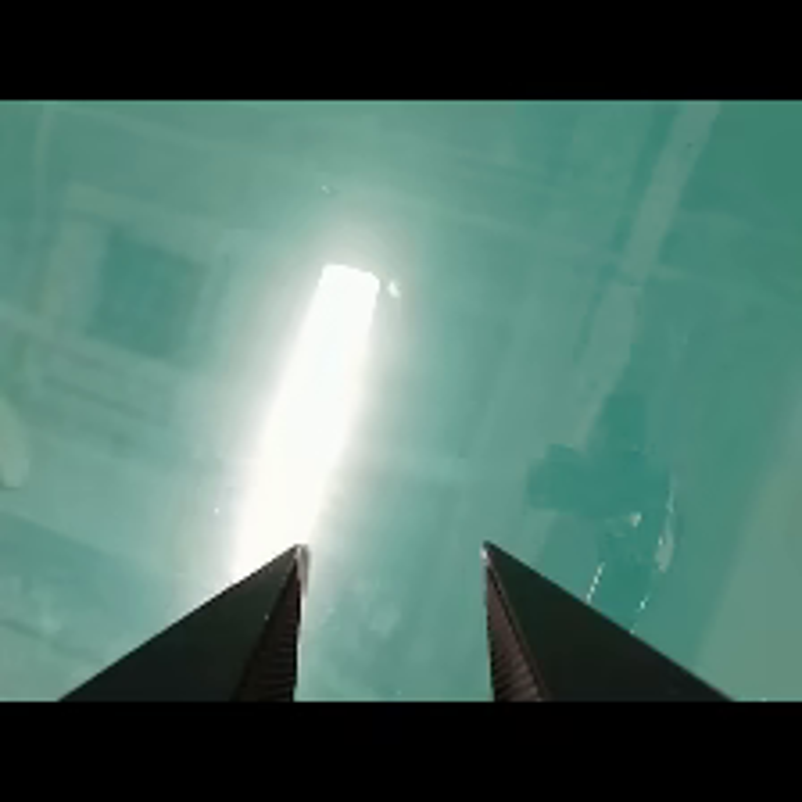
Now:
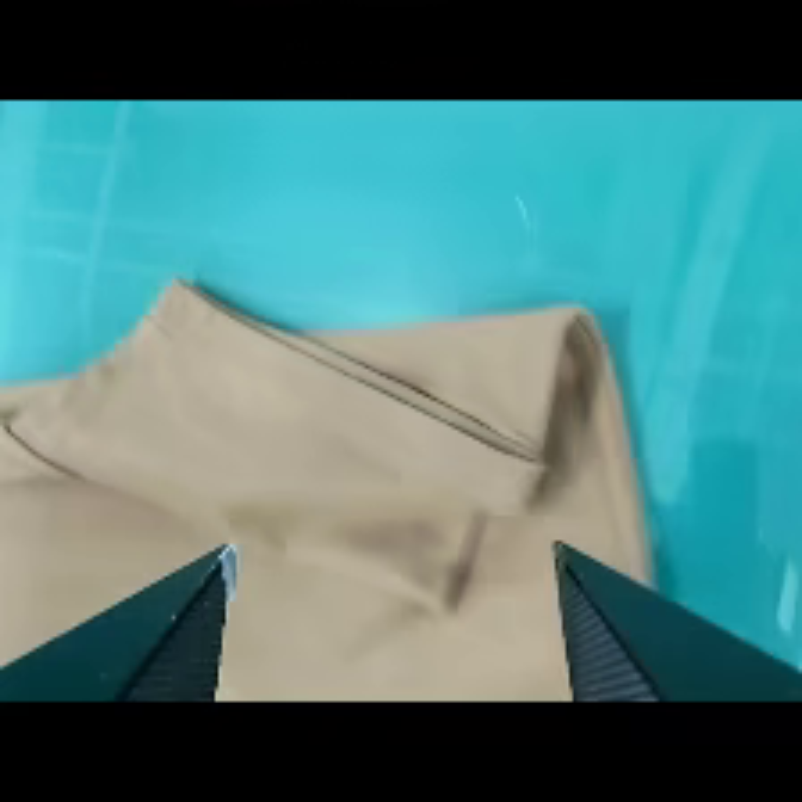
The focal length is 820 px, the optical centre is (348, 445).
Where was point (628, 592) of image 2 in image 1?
on the gripper
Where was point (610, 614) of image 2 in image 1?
on the gripper
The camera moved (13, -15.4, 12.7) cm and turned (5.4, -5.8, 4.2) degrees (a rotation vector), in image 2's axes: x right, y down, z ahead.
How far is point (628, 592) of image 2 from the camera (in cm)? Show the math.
Same point in image 1: it moves with the camera, so can't triangulate
Depth ≈ 13.7 cm
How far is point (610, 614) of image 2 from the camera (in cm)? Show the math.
Same point in image 1: it moves with the camera, so can't triangulate
Depth ≈ 13.2 cm
